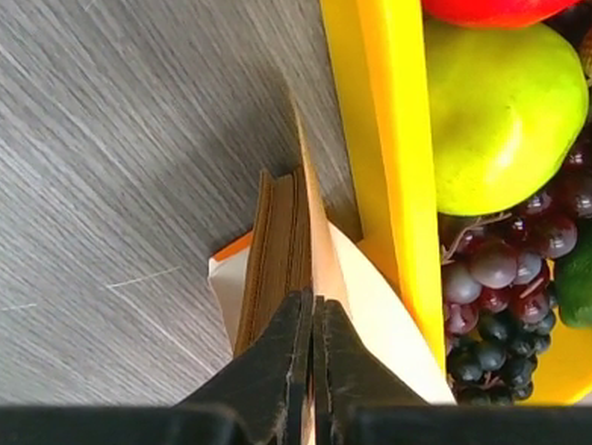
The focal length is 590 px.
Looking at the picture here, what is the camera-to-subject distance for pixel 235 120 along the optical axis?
21.0 cm

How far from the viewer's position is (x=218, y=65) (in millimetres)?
196

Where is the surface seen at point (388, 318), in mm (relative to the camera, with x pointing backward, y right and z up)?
(-215, 34, -35)

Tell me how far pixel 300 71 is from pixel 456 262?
10.8 cm

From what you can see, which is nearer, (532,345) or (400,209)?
(400,209)

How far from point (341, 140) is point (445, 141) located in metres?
0.056

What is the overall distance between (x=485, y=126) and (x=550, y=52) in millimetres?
32

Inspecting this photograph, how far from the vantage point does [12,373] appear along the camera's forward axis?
0.221 m

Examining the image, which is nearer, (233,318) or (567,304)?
(233,318)

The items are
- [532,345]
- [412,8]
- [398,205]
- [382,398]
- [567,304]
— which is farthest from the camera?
[532,345]

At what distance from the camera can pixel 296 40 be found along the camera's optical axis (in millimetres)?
205

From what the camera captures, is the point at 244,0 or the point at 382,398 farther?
the point at 244,0

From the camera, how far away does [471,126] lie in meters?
0.187

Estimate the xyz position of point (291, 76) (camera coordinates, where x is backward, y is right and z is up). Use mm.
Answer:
(-211, -1, 52)

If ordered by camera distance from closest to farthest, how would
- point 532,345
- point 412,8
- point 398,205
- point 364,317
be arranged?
point 412,8
point 398,205
point 364,317
point 532,345

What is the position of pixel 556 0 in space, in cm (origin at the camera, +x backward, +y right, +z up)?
(-15.8, 7.1, 6.0)

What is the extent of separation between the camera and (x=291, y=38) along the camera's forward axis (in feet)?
0.666

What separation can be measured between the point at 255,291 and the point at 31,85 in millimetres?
89

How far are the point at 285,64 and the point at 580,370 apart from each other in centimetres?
29.2

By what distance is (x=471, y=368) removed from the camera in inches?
12.87

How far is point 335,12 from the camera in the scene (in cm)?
18.4

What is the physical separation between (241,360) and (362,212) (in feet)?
0.524

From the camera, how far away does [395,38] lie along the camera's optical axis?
0.146 meters
